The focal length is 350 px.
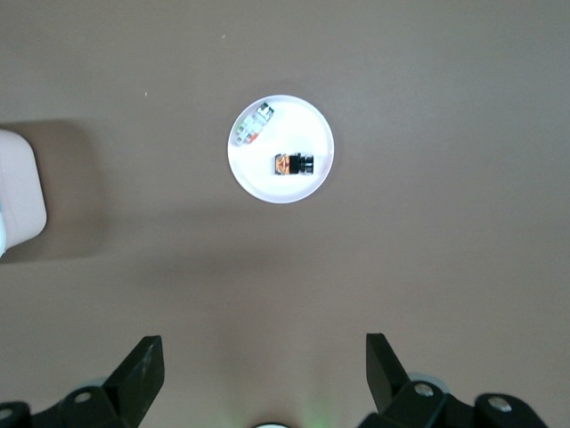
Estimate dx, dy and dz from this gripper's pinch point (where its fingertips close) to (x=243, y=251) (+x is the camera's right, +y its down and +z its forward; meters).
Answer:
(-0.071, 0.009, 0.485)

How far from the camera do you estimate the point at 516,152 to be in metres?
0.605

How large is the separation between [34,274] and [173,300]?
0.907 ft

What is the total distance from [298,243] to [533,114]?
0.470 meters

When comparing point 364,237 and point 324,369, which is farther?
point 324,369

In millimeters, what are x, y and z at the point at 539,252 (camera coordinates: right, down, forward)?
(471, 70, 637)

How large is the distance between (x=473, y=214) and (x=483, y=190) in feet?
0.152

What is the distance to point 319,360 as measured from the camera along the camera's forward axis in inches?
27.00

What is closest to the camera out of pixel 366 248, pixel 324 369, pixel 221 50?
pixel 221 50

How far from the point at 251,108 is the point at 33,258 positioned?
51.1cm

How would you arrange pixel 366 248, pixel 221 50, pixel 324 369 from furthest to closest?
pixel 324 369 > pixel 366 248 > pixel 221 50

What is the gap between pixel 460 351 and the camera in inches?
26.63

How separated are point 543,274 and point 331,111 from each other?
1.648 feet

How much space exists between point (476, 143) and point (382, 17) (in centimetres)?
27.1

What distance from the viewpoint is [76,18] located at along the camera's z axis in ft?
1.907

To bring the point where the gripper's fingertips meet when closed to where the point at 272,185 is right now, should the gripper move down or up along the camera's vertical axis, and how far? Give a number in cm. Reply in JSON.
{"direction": "up", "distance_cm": 11.4}

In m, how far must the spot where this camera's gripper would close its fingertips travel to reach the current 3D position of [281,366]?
0.579

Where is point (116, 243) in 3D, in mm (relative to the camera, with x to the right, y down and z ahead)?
(-324, 54, 652)

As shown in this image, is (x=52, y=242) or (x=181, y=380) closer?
(x=52, y=242)

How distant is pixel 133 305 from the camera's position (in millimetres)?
673

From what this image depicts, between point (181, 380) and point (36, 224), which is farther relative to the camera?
point (181, 380)

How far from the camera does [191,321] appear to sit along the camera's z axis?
0.677m

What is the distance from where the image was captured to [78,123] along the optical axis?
0.613 m

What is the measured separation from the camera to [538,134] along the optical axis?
599 mm

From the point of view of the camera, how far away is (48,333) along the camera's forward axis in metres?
0.688

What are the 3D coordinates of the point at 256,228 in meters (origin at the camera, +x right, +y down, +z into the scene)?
(-0.055, 0.025, 0.640)

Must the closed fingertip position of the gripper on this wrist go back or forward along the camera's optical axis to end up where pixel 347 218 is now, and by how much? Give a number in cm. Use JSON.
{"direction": "forward", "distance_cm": 47.0}
